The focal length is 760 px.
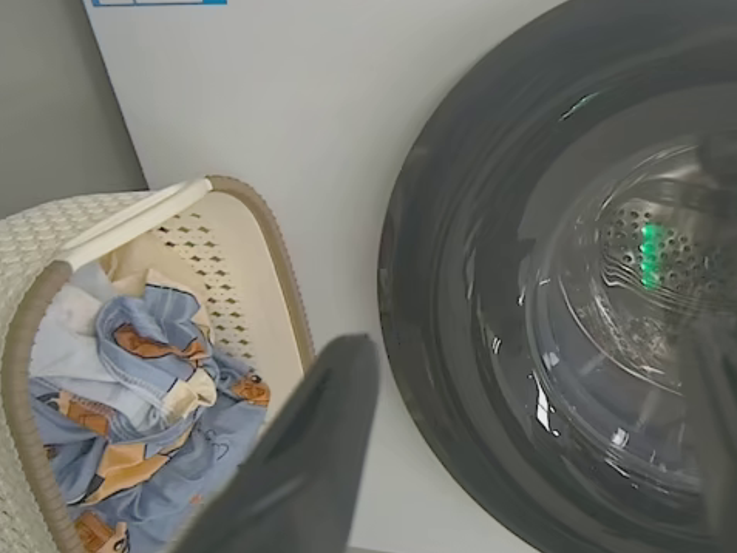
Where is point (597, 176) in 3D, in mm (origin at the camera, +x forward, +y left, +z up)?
(464, -142, 62)

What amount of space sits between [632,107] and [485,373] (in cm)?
21.7

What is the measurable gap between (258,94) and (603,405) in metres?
0.33

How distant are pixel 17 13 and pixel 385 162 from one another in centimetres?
24.7

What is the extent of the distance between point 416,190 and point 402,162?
0.04 m

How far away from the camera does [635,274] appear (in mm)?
519

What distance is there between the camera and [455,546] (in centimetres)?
68.9

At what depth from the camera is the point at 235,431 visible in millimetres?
575

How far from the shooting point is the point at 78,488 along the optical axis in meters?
0.51

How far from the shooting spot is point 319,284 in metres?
0.59

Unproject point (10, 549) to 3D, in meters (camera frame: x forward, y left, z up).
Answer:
(0.460, 0.183, -0.142)

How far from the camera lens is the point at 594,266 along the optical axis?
1.720 feet

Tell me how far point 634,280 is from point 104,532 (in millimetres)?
372

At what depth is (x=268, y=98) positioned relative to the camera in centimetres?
52.6

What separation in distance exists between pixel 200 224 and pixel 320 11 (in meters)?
0.18

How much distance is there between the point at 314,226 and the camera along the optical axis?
56.5cm

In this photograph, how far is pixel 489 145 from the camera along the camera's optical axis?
17.53 inches

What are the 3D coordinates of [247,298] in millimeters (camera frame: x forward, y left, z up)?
(596, 84, -15)
